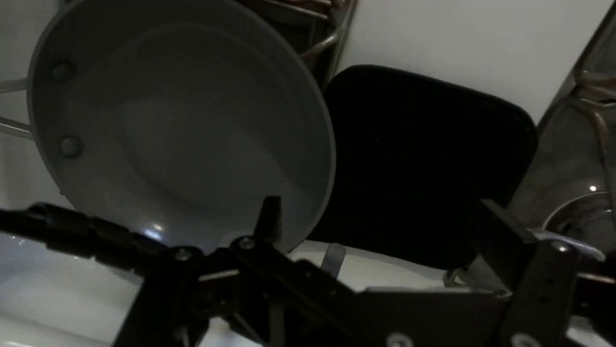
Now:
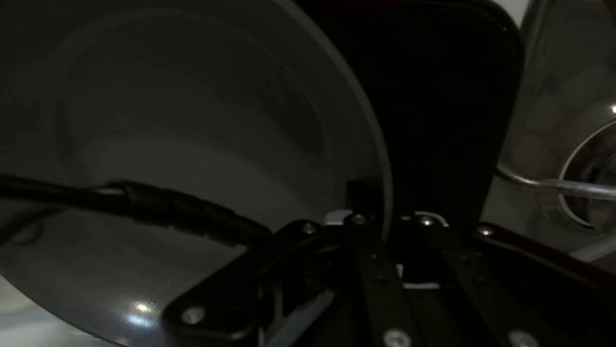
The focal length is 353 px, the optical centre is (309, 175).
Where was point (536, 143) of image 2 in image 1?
[533, 198]
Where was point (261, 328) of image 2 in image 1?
on the gripper
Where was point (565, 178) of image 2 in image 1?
[546, 228]
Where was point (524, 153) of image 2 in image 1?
[523, 203]
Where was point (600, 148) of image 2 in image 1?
[575, 210]
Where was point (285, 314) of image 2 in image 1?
on the gripper
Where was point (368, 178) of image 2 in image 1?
moved
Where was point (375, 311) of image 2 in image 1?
on the gripper
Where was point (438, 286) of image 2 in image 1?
on the gripper
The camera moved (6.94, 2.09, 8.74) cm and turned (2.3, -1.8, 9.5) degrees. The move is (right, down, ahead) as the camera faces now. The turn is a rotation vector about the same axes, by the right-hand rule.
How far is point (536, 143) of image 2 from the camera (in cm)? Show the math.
In image 1: (533, 198)
Lens distortion: small
Without the rotation = (533, 198) rotated by (-2.3, 1.8, -9.5) degrees = (551, 174)
Disparity in y = 174 - 143 = 31 px
Pixels from centre = 174 - 175 = -1 px
Depth = (focal length * move down - pixels from centre * move ahead) / disparity = (353 * 2.09 - (-1) * 8.74) / 31 = (737.77 - (-8.74)) / 31 = 746.51 / 31 = 24.1 cm
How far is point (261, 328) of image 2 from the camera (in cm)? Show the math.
In image 1: it moves with the camera, so can't triangulate
Depth ≈ 8.9 cm
